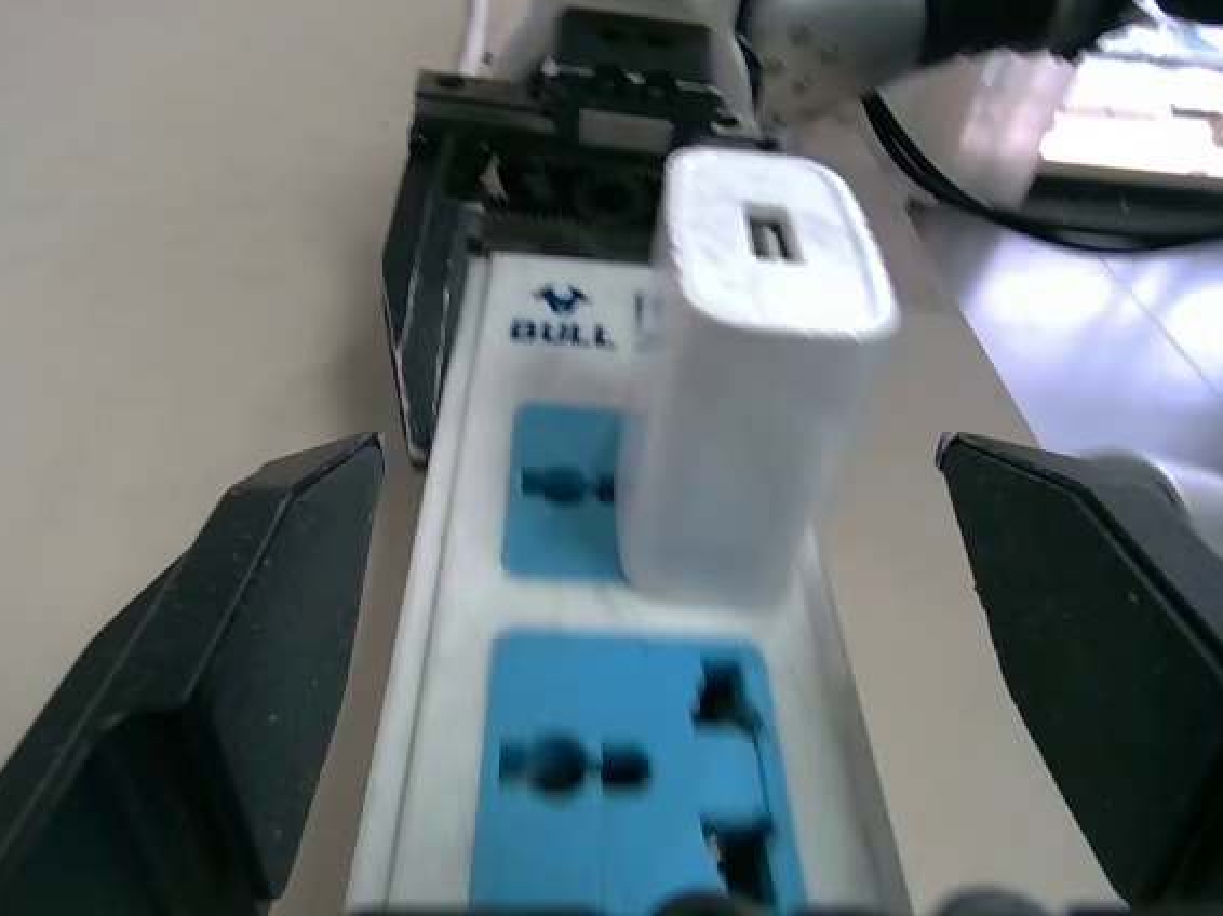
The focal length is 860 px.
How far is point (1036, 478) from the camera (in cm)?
8.5
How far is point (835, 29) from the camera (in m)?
0.25
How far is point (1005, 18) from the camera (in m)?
0.25
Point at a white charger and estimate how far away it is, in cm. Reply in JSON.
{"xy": [755, 385], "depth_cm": 9.1}
